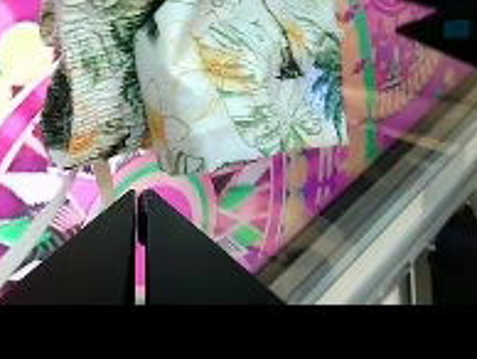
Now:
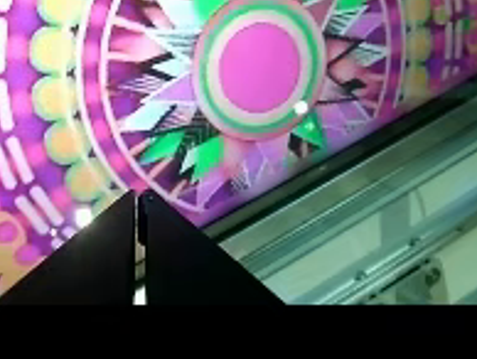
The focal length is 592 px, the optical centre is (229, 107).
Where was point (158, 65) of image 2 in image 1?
hidden
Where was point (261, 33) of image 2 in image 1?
hidden
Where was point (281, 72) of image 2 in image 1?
hidden
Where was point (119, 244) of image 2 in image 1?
on the gripper
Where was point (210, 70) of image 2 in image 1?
hidden
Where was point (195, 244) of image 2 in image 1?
on the gripper
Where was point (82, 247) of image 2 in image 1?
on the gripper
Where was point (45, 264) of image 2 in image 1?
on the gripper
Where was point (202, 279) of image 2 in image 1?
on the gripper
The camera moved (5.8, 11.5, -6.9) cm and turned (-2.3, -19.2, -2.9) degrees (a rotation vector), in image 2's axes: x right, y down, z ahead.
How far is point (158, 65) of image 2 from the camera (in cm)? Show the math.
Same point in image 1: hidden, so can't triangulate
Depth ≈ 45.3 cm
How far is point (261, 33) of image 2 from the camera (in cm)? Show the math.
Same point in image 1: hidden, so can't triangulate
Depth ≈ 48.2 cm
